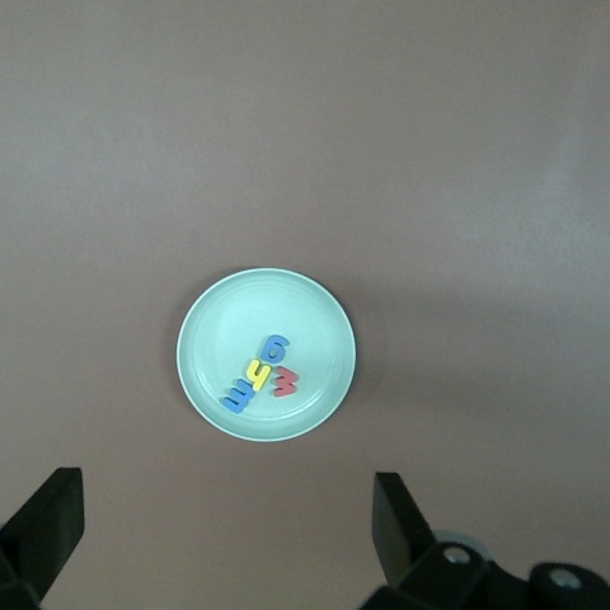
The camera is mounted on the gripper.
The horizontal offset in the image from the tool tip to the blue plate at 266,342 is 1.6 centimeters to the right.
Depth-wise, along the approach, the blue plate at 266,342 lies in front of the fingers by 40.6 centimeters.
